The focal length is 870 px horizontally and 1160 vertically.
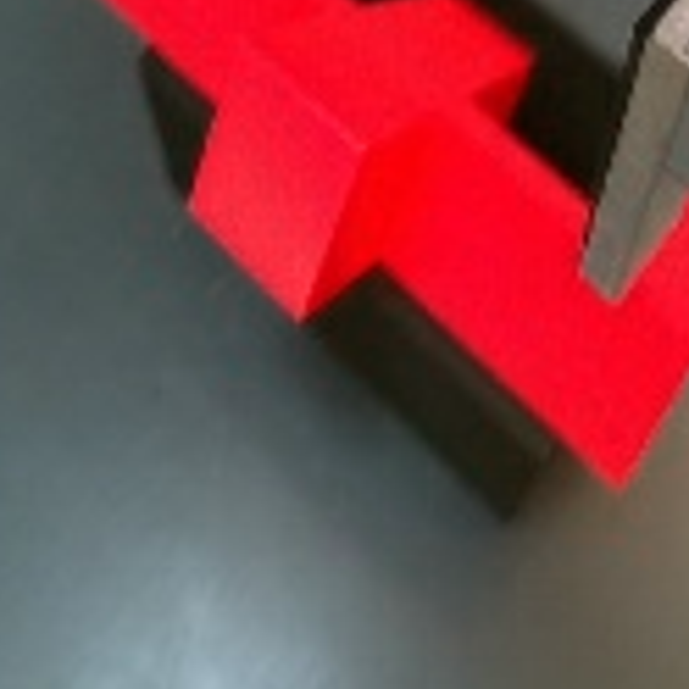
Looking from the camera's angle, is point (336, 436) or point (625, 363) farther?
point (336, 436)

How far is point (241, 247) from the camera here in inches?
6.79

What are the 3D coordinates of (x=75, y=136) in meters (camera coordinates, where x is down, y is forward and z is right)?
(-0.048, 0.262, -0.082)

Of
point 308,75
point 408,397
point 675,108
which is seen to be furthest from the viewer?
point 408,397

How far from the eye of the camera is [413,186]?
0.187 metres

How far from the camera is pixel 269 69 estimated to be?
6.24 inches

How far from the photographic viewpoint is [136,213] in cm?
25.5

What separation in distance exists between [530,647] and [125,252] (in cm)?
13.7

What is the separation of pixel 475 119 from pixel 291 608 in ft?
0.338

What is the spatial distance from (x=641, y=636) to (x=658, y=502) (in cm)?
2.6

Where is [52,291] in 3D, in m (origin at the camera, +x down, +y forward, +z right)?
(-0.012, 0.248, -0.082)

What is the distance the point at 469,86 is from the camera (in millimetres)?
197

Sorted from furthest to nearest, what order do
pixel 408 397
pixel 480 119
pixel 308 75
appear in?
pixel 408 397 > pixel 480 119 > pixel 308 75

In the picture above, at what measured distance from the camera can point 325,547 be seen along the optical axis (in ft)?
0.752

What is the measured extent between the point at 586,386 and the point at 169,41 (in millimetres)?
116

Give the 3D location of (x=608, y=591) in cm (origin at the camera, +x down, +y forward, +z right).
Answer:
(4.7, 22.6, 6.7)

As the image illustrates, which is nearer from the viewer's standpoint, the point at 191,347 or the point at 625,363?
the point at 625,363

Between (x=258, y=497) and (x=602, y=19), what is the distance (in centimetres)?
15.8

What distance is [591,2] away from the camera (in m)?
0.276

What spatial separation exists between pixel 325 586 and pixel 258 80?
0.349 ft

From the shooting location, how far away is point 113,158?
10.23 inches

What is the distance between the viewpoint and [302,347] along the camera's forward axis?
24.4 centimetres

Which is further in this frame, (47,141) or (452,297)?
(47,141)
